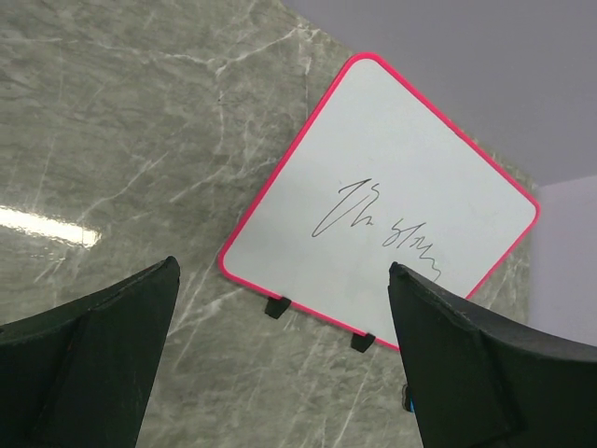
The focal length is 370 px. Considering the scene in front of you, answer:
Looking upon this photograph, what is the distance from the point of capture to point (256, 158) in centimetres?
47.8

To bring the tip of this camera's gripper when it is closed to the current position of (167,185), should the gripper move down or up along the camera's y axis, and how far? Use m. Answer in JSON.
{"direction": "up", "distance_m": 0.064}

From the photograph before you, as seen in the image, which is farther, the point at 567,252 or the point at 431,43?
the point at 567,252

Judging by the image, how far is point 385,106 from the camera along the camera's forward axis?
37.2 centimetres

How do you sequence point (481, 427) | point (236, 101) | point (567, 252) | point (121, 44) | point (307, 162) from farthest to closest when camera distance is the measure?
point (567, 252), point (236, 101), point (121, 44), point (307, 162), point (481, 427)

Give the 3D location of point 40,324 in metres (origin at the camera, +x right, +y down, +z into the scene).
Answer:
(-0.058, 0.022, 0.082)

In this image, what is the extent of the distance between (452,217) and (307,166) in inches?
8.05

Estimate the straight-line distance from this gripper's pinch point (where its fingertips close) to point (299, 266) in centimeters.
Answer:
28.0

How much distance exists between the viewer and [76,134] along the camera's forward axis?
1.213ft

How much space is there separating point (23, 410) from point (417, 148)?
39.9 centimetres

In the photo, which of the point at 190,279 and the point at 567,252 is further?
the point at 567,252

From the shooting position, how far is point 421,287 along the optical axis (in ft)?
0.366

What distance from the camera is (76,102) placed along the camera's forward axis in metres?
0.373

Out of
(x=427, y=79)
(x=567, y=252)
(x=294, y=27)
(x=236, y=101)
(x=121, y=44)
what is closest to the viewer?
(x=121, y=44)

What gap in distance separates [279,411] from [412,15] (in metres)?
0.568

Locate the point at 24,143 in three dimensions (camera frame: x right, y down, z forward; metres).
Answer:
(-0.261, -0.080, 0.346)

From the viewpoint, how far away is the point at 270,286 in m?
0.429

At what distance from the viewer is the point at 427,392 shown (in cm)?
10.3

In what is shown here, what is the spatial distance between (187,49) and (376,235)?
0.323 m

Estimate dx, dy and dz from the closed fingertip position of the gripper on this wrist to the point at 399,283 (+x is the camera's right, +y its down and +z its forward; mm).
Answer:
(43, 3, -17)

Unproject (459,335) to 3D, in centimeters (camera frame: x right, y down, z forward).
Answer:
(3.7, 2.5, 8.4)

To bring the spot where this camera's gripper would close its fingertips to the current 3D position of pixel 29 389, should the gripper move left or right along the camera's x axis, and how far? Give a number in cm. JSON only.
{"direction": "left", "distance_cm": 4.4}

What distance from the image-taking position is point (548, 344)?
0.068m

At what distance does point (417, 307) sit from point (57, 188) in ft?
1.219

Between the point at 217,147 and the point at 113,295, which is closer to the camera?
the point at 113,295

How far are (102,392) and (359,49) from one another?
24.50 inches

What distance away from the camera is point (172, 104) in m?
0.426
